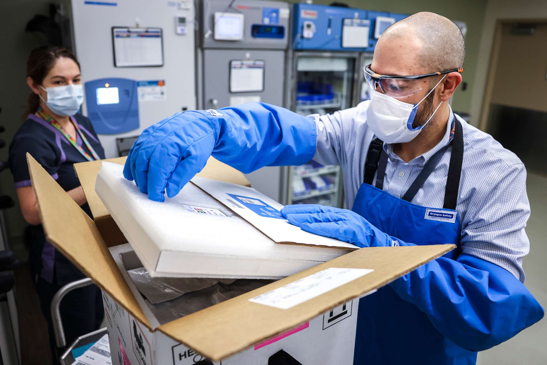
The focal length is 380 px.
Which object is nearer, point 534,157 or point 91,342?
point 91,342

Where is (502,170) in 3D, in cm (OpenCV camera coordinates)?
(61, -3, 100)

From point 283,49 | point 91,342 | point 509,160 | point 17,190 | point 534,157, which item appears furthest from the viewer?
point 534,157

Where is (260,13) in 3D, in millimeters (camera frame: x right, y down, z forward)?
(-98, -1237, 2742)

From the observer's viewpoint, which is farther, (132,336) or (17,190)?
(17,190)

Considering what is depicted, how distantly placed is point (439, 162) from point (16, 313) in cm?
183

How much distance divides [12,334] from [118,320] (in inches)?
29.1

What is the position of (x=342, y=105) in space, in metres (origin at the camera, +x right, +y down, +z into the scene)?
(0.66, -0.74, 3.62)

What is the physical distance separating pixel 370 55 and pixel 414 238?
9.09 feet

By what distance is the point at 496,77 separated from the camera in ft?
20.1

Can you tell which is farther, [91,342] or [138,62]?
[138,62]

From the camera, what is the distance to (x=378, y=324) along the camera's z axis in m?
1.16

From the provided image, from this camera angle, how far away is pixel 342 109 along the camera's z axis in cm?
376

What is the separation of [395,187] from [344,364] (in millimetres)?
567

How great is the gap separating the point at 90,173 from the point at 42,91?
1.06 meters

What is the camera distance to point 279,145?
1.21m

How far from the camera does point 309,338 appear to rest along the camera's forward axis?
712 millimetres

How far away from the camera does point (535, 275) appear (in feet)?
10.9

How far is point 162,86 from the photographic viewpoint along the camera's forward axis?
97.7 inches

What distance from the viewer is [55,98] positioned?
183 cm

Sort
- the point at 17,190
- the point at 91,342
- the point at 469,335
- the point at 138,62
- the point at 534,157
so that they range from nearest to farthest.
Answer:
the point at 469,335 < the point at 91,342 < the point at 17,190 < the point at 138,62 < the point at 534,157

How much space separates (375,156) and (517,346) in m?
2.22

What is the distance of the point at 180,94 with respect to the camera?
258 centimetres
